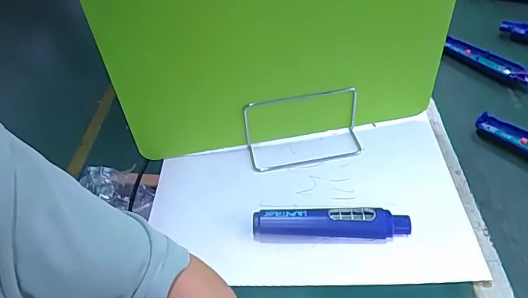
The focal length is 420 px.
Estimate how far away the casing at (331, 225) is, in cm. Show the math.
Edge pixels: (252, 225), (411, 225)
True size ≈ 18.0 cm
Size in the image = 411 - 252 = 159 px
Distance from the camera = focal length · true size / size in the image = 420 · 18.0 / 159 = 47.5 cm
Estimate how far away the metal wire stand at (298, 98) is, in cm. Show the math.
Edge pixels: (245, 138), (355, 121)
True size ≈ 14.7 cm
Size in the image = √((355 - 245)² + (138 - 121)²) = 111 px
Distance from the camera = focal length · true size / size in the image = 420 · 14.7 / 111 = 55.6 cm
